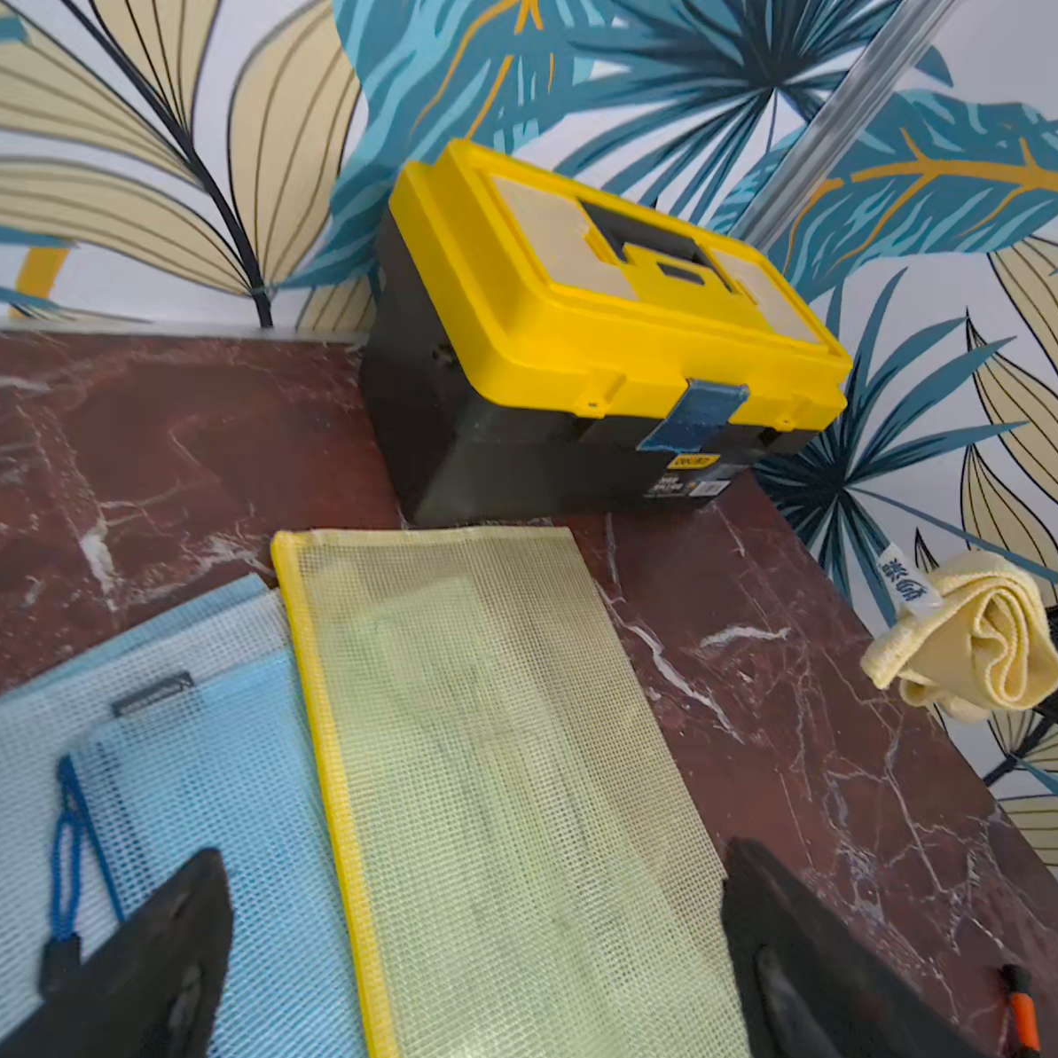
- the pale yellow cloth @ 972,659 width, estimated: 5.8 cm
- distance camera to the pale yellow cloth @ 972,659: 25.5 cm
